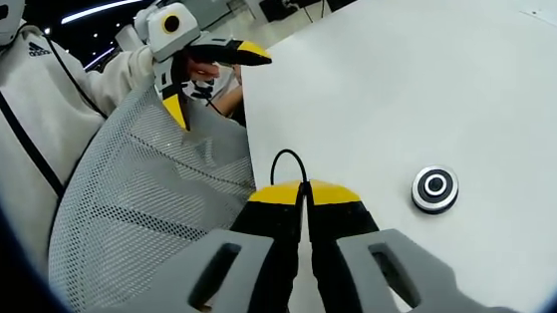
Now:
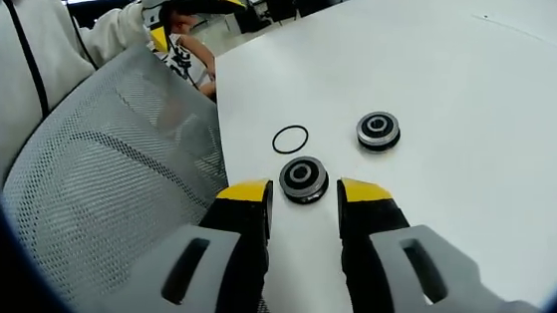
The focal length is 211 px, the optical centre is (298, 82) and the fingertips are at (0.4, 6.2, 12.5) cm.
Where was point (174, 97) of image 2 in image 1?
[197, 131]
